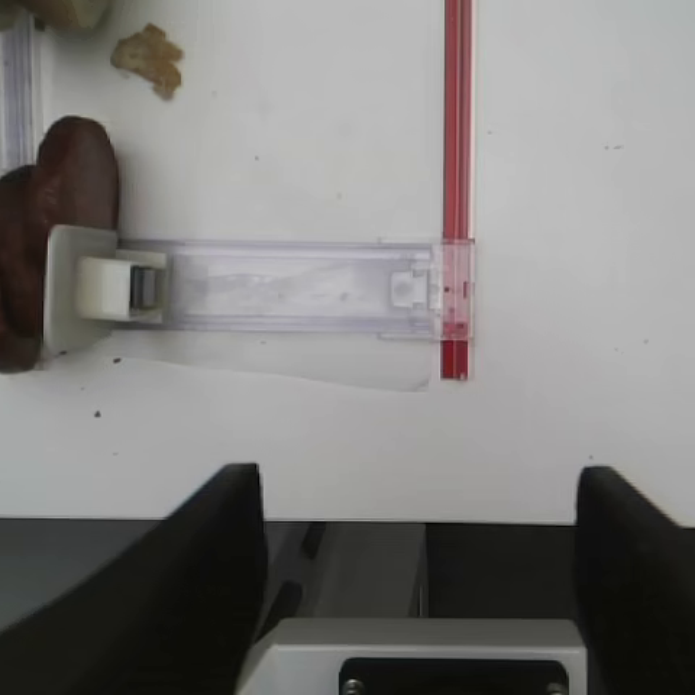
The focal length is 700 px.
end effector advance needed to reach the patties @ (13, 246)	0.112 meters
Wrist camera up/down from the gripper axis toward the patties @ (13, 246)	Up
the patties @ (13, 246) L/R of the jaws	Left
